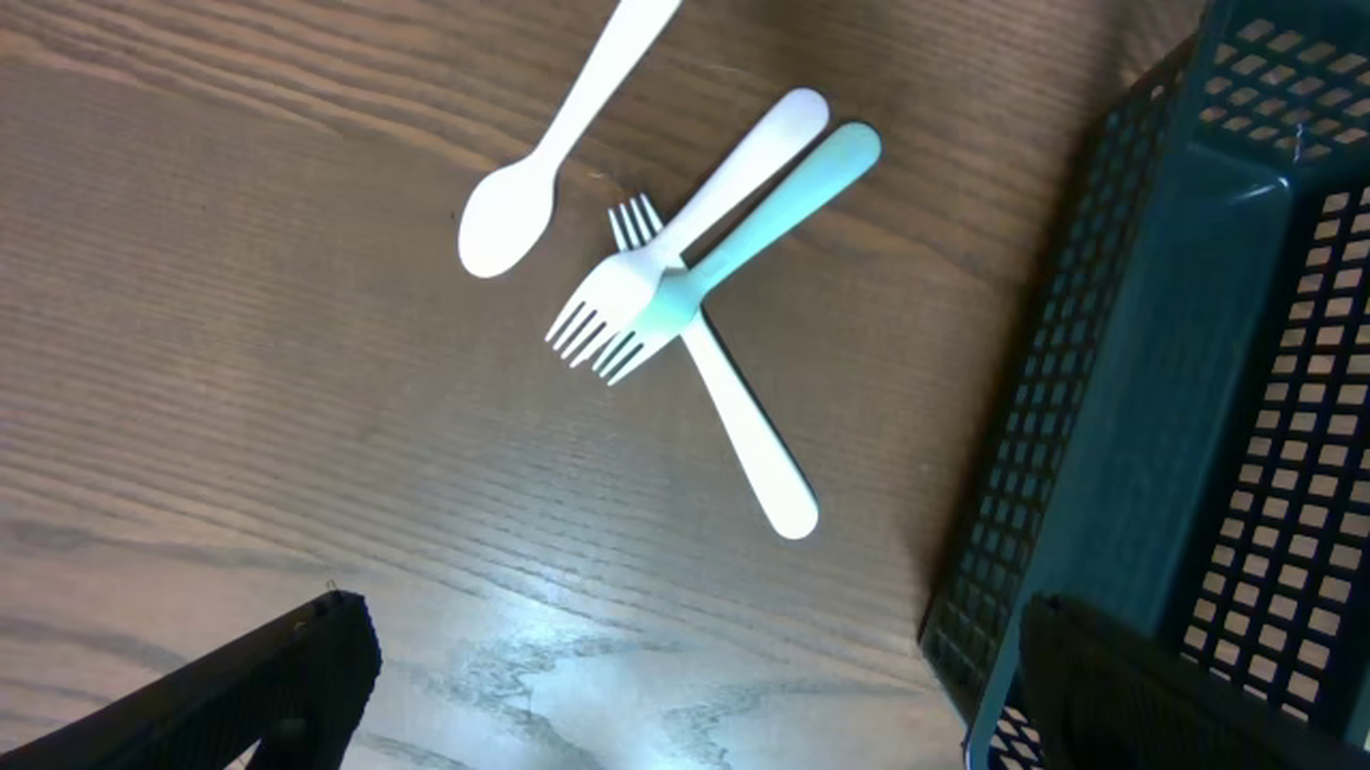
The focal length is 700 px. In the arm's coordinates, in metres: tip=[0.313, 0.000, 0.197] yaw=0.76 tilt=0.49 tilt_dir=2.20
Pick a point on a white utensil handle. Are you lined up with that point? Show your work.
White utensil handle: at (773, 471)
Spot straight below the gripper: (653, 475)
Error right in the picture ≈ 0.053 m
Error up in the picture ≈ 0.002 m
Picture right, in the arm's axes = (cos(yaw), sin(yaw)) = (cos(0.76), sin(0.76)) = (0.725, 0.689)
Picture up, in the arm's axes = (-sin(yaw), cos(yaw)) = (-0.689, 0.725)
Move = error right · picture right + error up · picture up = 0.053 · (0.725, 0.689) + 0.002 · (-0.689, 0.725) = (0.037, 0.038) m
Target = tip + move = (0.313, 0.000) + (0.037, 0.038) = (0.350, 0.038) m
Length of the move = √(0.037² + 0.038²) = 0.053 m
Lined up (within 0.02 m)? 0.053 ≥ 0.02, so no
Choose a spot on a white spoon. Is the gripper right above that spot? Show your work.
White spoon: at (506, 214)
Spot straight below the gripper: (653, 475)
Error right in the picture ≈ -0.064 m
Error up in the picture ≈ 0.111 m
Picture right, in the arm's axes = (cos(yaw), sin(yaw)) = (cos(0.76), sin(0.76)) = (0.725, 0.689)
Picture up, in the arm's axes = (-sin(yaw), cos(yaw)) = (-0.689, 0.725)
Move = error right · picture right + error up · picture up = -0.064 · (0.725, 0.689) + 0.111 · (-0.689, 0.725) = (-0.123, 0.036) m
Target = tip + move = (0.313, 0.000) + (-0.123, 0.036) = (0.190, 0.036) m
Length of the move = √((-0.123)² + 0.036²) = 0.128 m
Lined up (within 0.02 m)? 0.128 ≥ 0.02, so no
